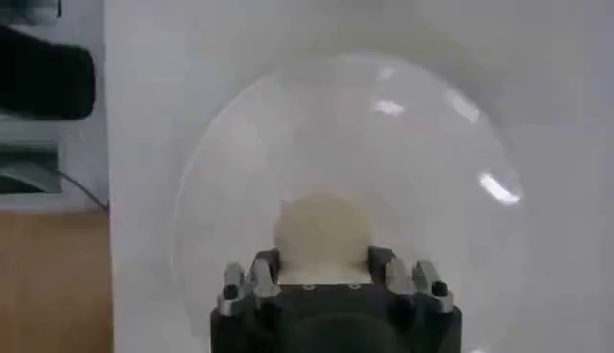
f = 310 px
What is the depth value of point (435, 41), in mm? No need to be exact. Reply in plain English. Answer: Estimated at 305 millimeters.
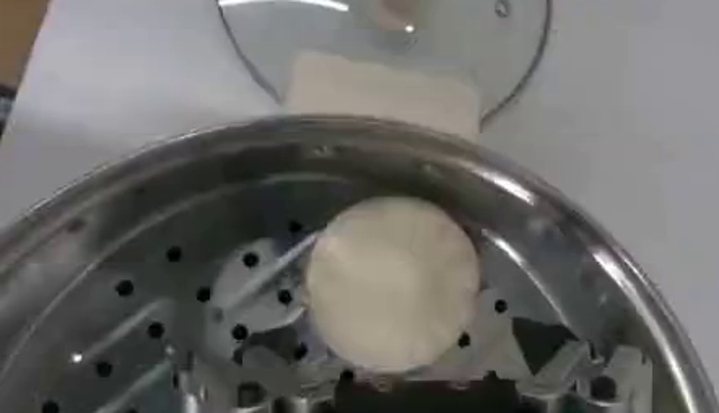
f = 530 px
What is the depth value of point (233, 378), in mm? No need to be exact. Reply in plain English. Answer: Estimated at 133 millimeters.
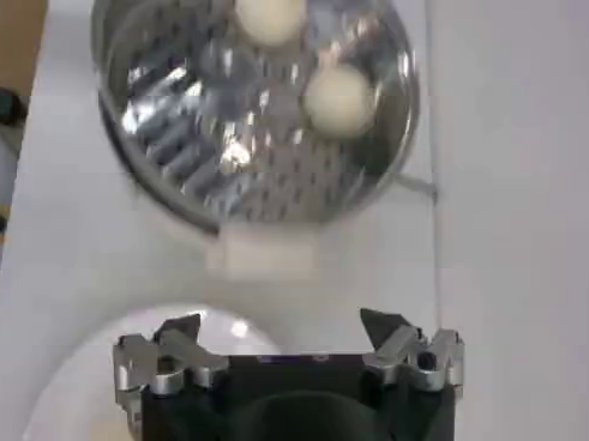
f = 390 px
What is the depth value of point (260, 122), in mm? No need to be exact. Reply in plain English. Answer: Estimated at 402 millimeters.
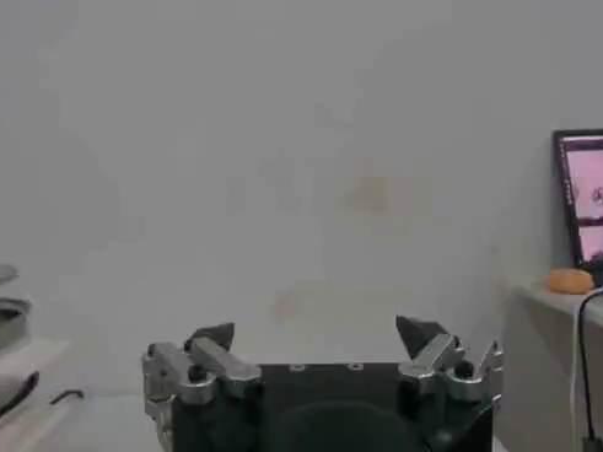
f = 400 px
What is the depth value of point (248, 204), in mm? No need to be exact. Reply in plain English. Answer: Estimated at 692 millimeters.
